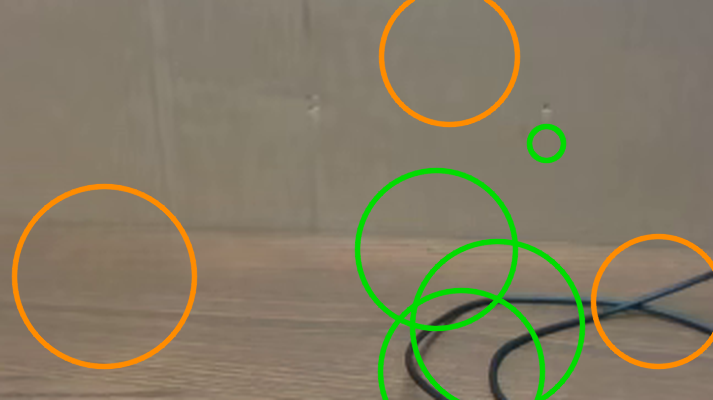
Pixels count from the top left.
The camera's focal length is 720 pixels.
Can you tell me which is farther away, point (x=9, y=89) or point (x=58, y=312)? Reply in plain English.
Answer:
Probably point (x=9, y=89).
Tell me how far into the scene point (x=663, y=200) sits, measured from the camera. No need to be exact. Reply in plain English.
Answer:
The depth is 23 inches.
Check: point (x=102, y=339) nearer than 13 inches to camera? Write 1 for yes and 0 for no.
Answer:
0
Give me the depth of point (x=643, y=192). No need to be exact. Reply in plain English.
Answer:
I'd estimate 23 inches.
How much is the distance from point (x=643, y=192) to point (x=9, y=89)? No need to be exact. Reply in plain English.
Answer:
That's roughly 23 inches.
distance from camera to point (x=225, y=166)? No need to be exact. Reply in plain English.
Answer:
I'd estimate 26 inches.
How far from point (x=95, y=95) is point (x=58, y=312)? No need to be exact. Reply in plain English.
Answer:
Estimated: 9 inches.
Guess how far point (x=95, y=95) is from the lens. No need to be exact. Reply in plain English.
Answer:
Its depth is about 26 inches.
